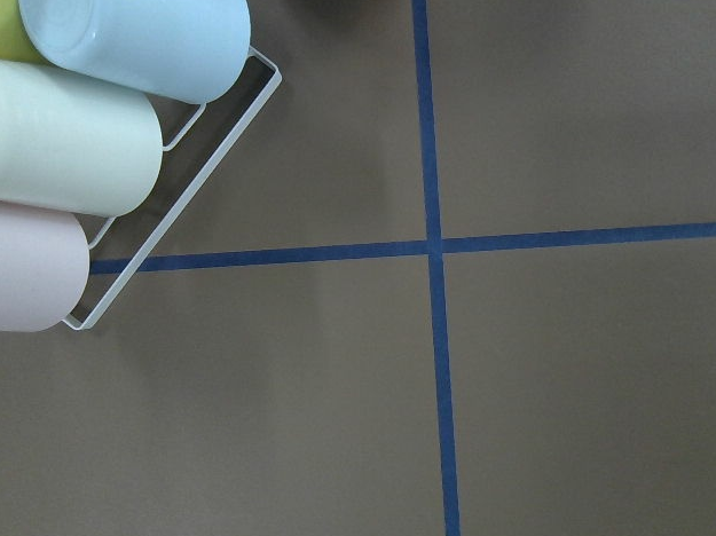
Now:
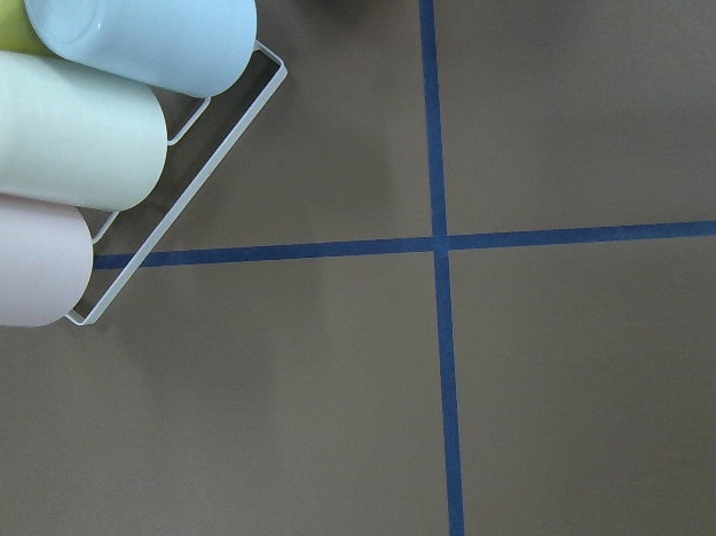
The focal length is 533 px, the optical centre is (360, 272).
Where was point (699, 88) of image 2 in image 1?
[689, 92]
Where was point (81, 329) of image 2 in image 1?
[79, 333]
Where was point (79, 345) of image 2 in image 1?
[77, 349]
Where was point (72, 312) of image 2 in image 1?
[69, 316]
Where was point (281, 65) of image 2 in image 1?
[275, 71]
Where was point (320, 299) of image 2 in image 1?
[315, 302]
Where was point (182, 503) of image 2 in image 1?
[180, 506]
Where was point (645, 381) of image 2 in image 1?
[638, 382]
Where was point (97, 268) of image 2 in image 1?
[94, 273]
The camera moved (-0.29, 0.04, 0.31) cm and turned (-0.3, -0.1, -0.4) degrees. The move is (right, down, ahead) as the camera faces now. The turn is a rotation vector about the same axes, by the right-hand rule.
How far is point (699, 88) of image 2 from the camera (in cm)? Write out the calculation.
In image 1: (689, 92)
Lens distortion: small
Without the rotation = (689, 92) rotated by (0.3, 0.1, 0.4) degrees = (692, 91)
Shift in x = 692 - 699 = -7 px, too small to triangulate
Estimated depth ≈ 35.5 cm
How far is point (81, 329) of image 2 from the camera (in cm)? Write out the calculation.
In image 1: (79, 333)
Lens distortion: small
Without the rotation = (79, 333) rotated by (0.3, 0.1, 0.4) degrees = (80, 328)
Shift in x = 80 - 81 = -1 px, too small to triangulate
Estimated depth ≈ 37.5 cm
